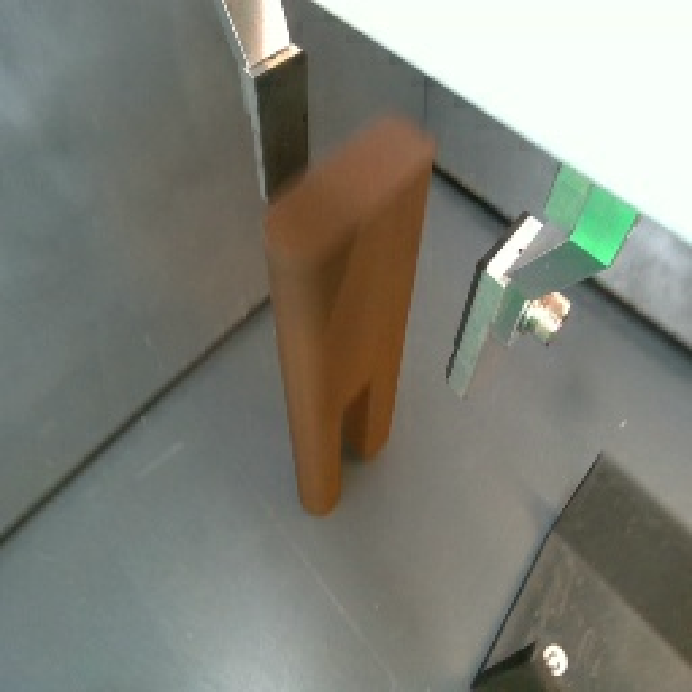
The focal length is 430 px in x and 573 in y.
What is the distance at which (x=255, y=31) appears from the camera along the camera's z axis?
14.5 centimetres

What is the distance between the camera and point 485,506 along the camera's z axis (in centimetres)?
24.2

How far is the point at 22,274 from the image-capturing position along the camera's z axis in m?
0.225

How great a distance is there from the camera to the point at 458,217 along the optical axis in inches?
13.87

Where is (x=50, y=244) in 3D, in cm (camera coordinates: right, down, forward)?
(-15.8, -4.3, 23.1)

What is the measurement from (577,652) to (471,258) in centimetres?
20.9

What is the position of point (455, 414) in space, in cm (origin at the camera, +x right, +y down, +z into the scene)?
(7.5, 3.2, 26.9)

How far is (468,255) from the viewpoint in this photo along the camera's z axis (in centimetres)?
33.3

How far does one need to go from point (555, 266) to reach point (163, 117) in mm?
244

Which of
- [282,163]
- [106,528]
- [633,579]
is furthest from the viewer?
[106,528]

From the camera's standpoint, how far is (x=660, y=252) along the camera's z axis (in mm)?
289

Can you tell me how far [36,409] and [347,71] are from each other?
27.3 cm

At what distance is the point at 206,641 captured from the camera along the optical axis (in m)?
0.210

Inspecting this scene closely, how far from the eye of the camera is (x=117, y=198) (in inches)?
9.73

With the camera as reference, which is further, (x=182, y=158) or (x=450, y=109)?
(x=450, y=109)

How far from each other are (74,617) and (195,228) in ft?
0.580

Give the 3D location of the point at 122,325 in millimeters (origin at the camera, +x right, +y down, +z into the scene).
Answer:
(-129, -10, 252)

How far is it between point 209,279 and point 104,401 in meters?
0.084

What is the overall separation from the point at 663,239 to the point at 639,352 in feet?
0.198

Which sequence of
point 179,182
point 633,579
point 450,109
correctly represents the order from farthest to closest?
point 450,109
point 179,182
point 633,579

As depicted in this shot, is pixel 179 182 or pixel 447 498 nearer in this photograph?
pixel 447 498

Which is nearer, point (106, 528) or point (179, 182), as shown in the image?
point (106, 528)

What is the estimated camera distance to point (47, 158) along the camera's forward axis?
0.749ft
